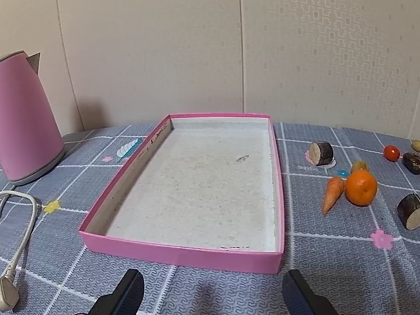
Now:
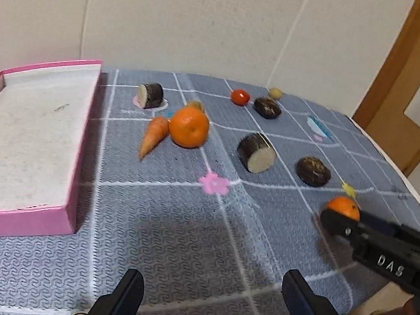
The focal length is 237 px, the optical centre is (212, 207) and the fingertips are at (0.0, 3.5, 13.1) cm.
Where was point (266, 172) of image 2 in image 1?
[418, 229]
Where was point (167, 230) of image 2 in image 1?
[349, 277]
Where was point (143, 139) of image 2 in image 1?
[325, 197]
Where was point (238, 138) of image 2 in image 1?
[395, 196]
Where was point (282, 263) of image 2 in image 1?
out of view
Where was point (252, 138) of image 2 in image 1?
[410, 198]
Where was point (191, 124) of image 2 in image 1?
[364, 185]
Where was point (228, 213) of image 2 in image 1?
[392, 265]
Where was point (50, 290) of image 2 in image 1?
out of view
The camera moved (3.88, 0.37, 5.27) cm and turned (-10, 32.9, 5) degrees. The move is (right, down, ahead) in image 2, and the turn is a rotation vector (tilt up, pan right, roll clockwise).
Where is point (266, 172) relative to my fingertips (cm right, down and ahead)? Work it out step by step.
Match in image 1: (418, 229)
Lens distortion: too large to triangulate
Depth ≈ 25.4 cm
Right of the camera ≈ 5.9 cm
Down from the camera ≈ -3.9 cm
From the fingertips = (right, down, depth) - fingertips = (5.9, -3.9, 25.4) - (0.0, 3.5, 13.1) = (5.9, -7.4, 12.3) cm
Is that point where the fingertips would close? no
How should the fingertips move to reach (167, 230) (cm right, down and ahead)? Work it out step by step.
Match in image 1: (349, 277)
Lens distortion: too large to triangulate
Depth ≈ 16.9 cm
Right of the camera = (x - centre x) × depth / focal length = (167 - 212) × 16.9 / 237 = -3.2 cm
Down from the camera = (y - centre y) × depth / focal length = (230 - 207) × 16.9 / 237 = 1.6 cm
From the fingertips = (right, down, depth) - fingertips = (-3.2, 1.6, 16.9) - (0.0, 3.5, 13.1) = (-3.2, -1.9, 3.8) cm
Is that point where the fingertips would close? no
